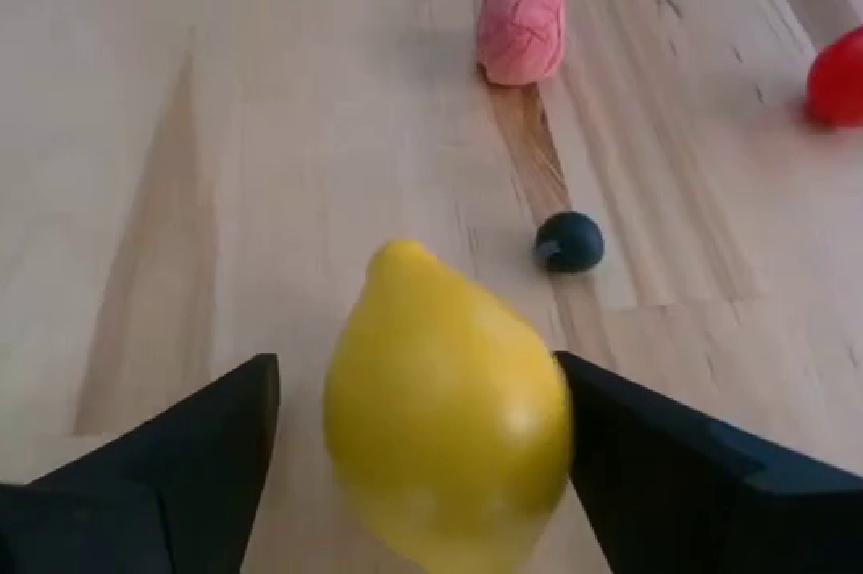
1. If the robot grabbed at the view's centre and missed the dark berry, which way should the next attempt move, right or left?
Right
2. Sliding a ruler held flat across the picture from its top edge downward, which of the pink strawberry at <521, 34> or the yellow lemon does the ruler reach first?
The pink strawberry
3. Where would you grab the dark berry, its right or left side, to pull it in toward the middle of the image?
Left
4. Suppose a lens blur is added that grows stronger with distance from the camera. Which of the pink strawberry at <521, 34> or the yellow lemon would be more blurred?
The pink strawberry
